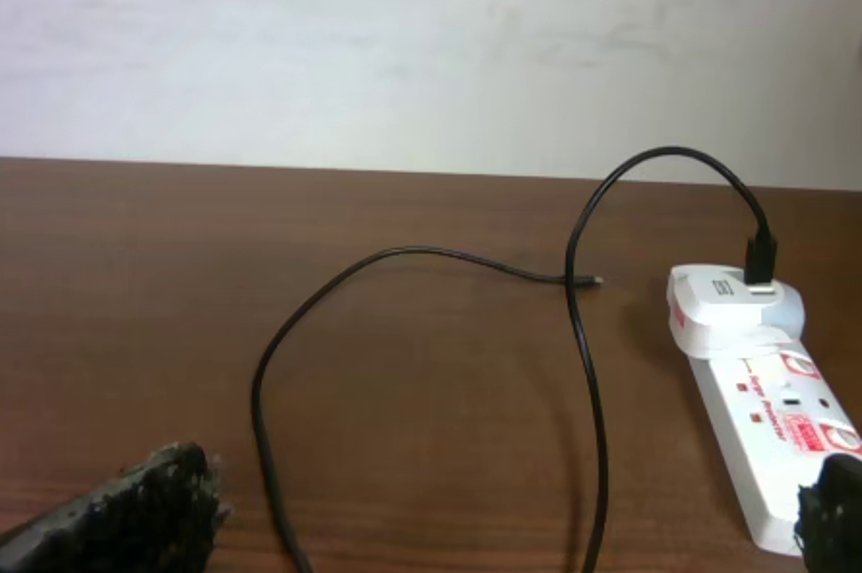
1. L/R offset to the white adapter from the tips? Round it. Tell me briefly.
About 0.12 m to the right, I think.
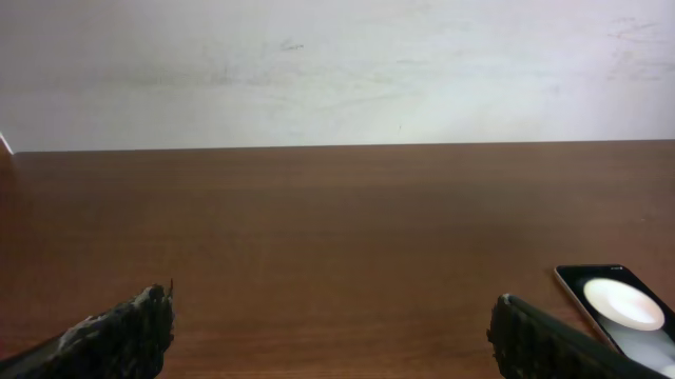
2. L/R offset to the phone at (599,282) from the tips? Round it. Tell me briefly.
About 0.25 m to the right, I think.
